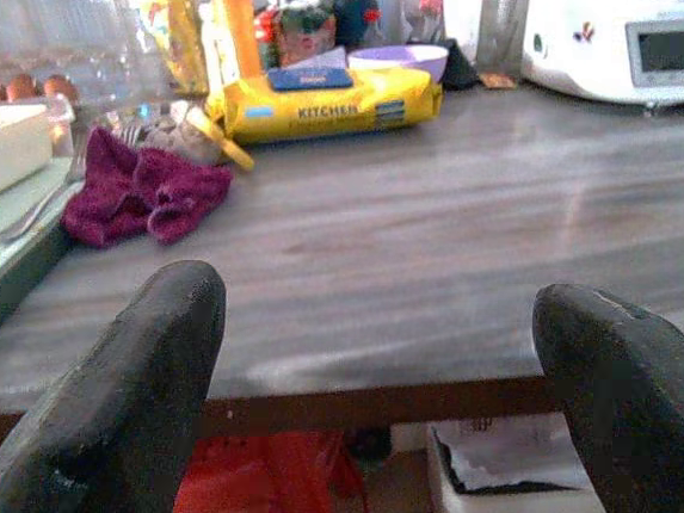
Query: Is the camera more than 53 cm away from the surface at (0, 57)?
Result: yes
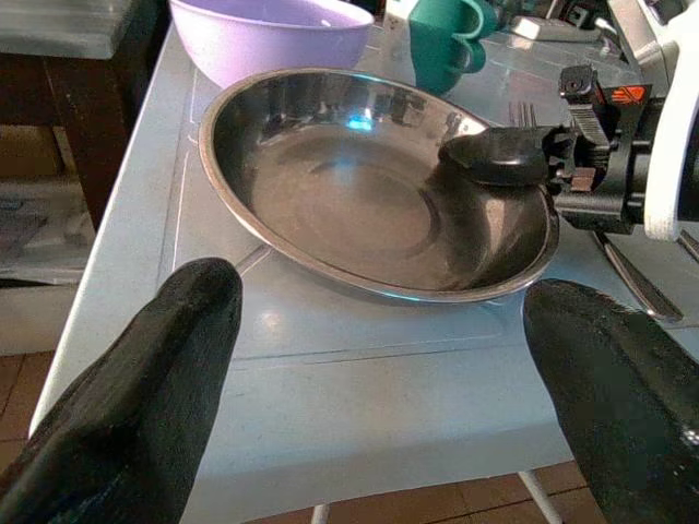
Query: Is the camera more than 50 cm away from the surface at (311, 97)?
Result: no
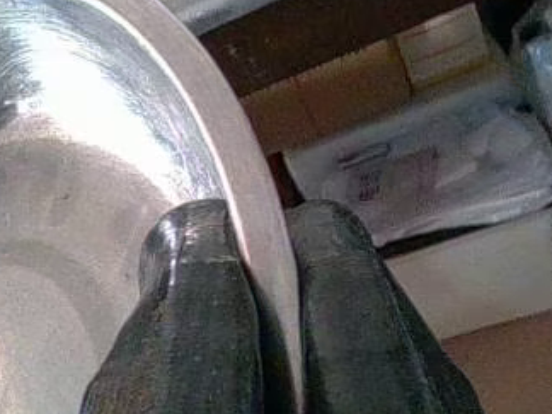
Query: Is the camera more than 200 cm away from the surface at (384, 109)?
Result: no
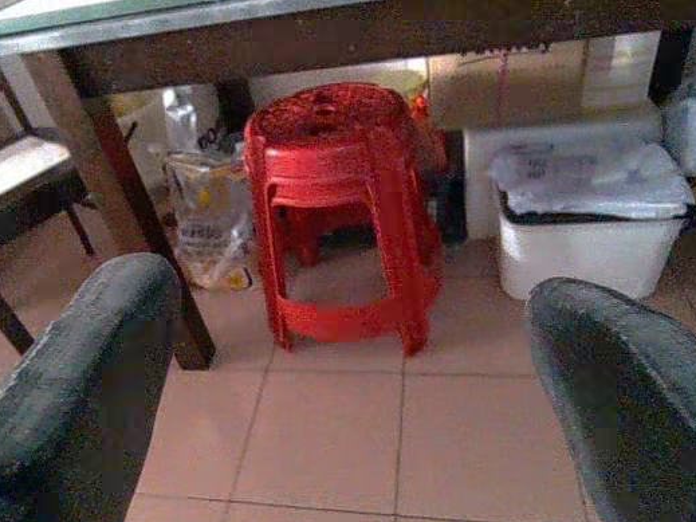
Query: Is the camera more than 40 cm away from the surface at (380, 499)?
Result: yes
